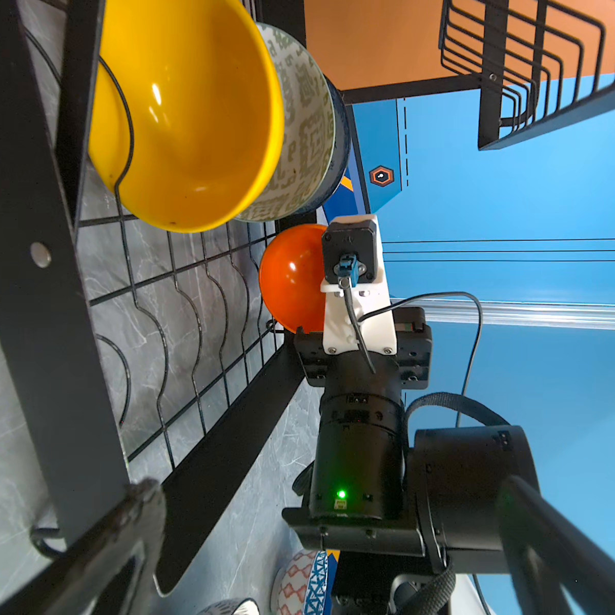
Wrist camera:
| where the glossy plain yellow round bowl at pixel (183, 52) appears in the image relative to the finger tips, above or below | above |
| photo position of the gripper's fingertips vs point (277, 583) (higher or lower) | higher |
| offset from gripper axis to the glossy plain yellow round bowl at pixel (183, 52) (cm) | 7.3 left, then 11.5 up |
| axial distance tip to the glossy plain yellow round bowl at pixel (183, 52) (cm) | 14.8 |
